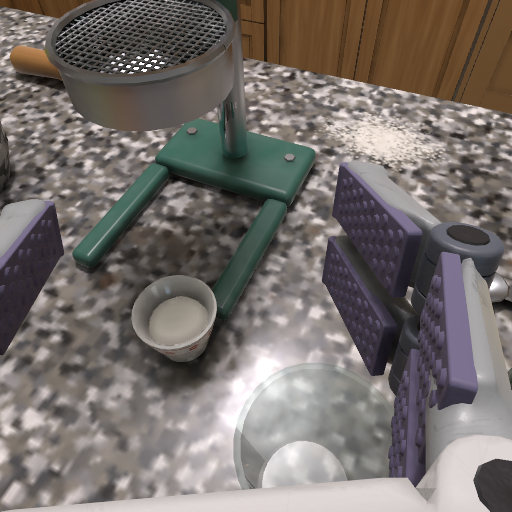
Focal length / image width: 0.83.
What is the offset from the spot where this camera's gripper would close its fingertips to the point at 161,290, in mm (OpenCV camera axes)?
(-52, 29, 182)

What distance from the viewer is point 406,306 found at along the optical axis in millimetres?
114

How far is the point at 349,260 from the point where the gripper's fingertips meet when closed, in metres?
0.046

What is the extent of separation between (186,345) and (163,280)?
0.055 meters

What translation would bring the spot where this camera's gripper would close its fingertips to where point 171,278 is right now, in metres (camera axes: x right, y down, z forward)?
(-0.044, 0.020, 0.180)

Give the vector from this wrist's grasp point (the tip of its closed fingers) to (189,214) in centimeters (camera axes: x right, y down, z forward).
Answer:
(-4.7, -3.6, 28.0)

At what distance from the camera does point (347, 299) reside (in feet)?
0.427

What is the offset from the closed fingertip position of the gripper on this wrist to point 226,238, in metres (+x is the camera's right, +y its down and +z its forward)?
(-0.010, -0.012, 0.260)

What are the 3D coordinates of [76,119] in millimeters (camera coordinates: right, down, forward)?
(-211, -161, 507)

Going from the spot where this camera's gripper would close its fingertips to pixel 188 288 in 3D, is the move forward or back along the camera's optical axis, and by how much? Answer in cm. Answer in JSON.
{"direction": "forward", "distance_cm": 18.5}

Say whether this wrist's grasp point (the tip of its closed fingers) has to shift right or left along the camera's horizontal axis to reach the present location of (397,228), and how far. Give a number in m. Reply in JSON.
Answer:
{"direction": "right", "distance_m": 0.049}

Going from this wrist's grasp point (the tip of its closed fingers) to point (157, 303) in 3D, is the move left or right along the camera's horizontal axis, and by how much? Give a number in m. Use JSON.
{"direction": "left", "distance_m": 0.055}

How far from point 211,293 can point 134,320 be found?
0.054 meters

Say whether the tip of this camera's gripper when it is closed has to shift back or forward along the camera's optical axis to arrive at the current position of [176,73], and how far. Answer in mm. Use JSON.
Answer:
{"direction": "forward", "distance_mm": 91}

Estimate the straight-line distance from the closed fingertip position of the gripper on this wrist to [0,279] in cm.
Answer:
5.3

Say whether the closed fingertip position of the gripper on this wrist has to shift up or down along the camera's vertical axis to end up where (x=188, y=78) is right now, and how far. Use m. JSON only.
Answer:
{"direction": "up", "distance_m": 0.091}

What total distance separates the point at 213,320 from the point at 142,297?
0.179ft

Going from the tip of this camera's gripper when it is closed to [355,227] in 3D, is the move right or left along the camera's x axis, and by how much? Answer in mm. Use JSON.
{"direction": "right", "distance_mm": 45}

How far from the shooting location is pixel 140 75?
0.217m

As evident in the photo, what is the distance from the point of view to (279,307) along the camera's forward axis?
0.344 m
